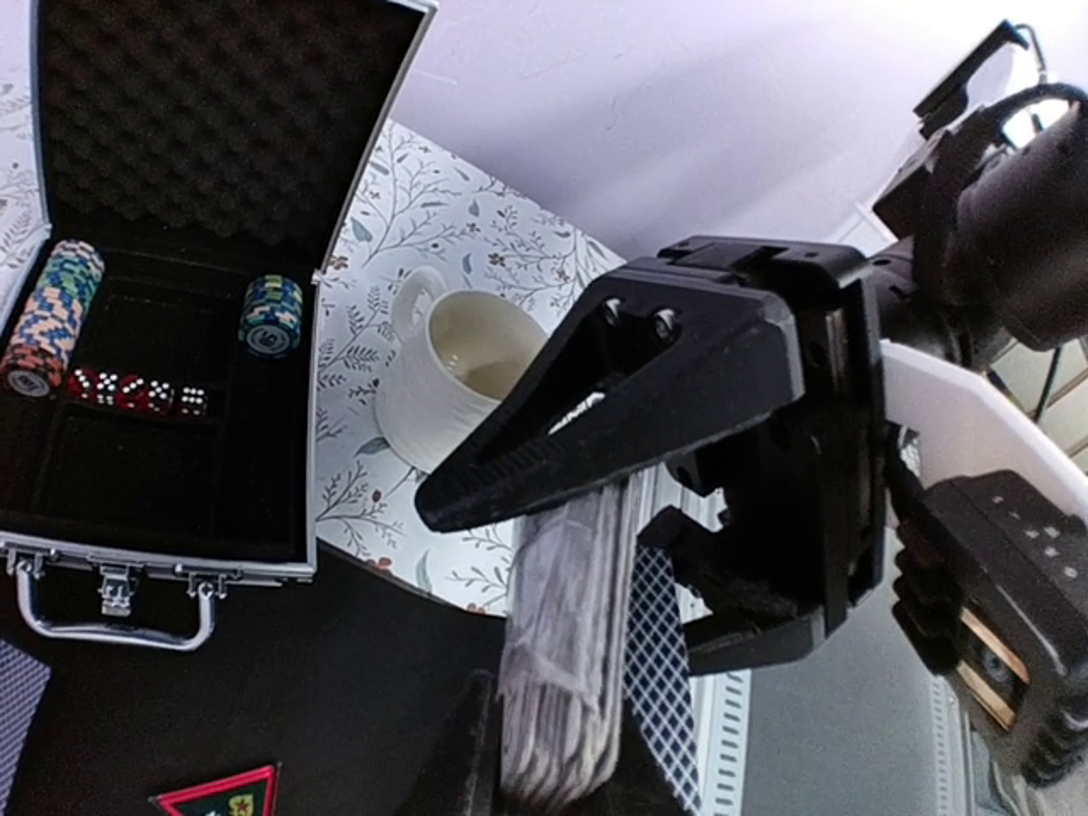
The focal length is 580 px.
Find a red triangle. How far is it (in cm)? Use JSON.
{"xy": [213, 794], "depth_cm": 19.7}
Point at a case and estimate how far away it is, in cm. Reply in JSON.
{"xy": [209, 128], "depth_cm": 26.6}
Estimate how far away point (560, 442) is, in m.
0.109
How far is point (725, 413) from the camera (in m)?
0.103
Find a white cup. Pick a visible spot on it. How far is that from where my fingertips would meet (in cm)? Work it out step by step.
Where the fingertips would meet: at (541, 694), depth ≈ 9.4 cm
White cup: at (466, 352), depth ≈ 39.1 cm
Forward = object depth − fingertip depth = 39.1 − 9.4 = 29.7 cm
Right of the fingertips ≈ -5.0 cm
Down from the fingertips ≈ -8.5 cm
Total distance = √(forward² + right² + down²) = √(29.7² + (-5.0)² + (-8.5)²) = 31.3 cm
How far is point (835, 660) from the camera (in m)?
0.462
